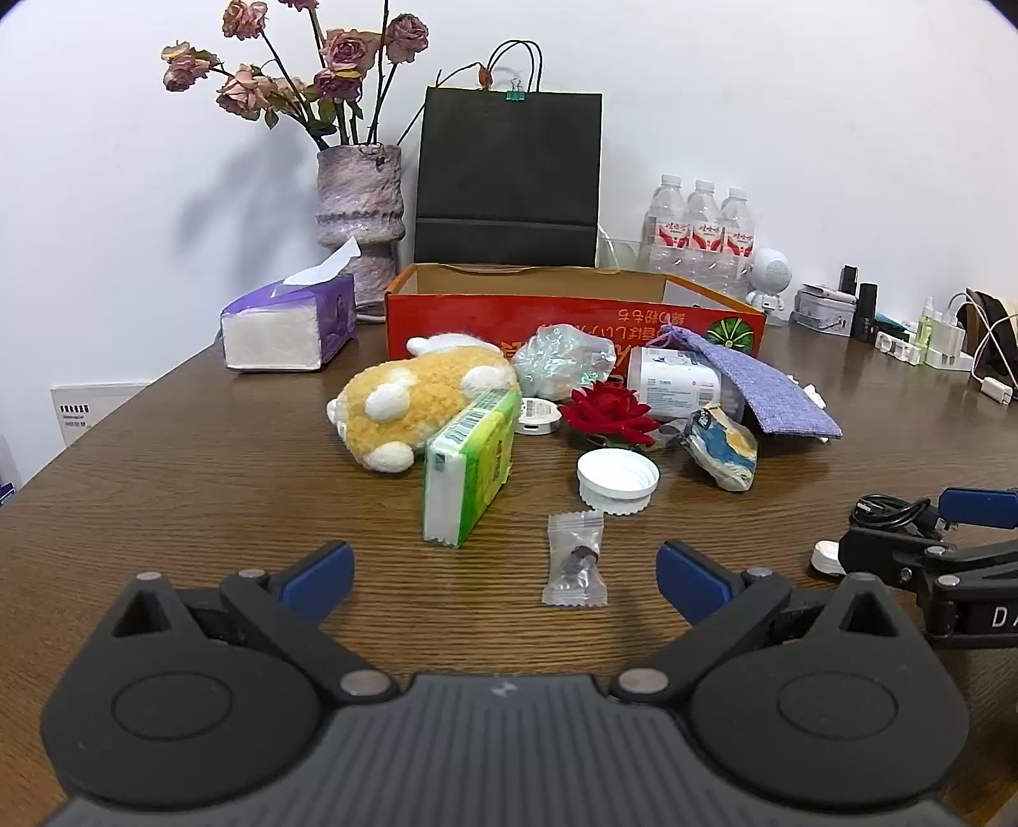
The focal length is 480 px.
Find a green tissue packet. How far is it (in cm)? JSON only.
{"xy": [471, 470], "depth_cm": 18.2}
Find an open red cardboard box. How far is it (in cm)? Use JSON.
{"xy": [573, 317], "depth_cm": 35.9}
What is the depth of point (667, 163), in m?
0.673
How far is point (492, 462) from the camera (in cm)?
20.8
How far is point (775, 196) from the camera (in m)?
0.690
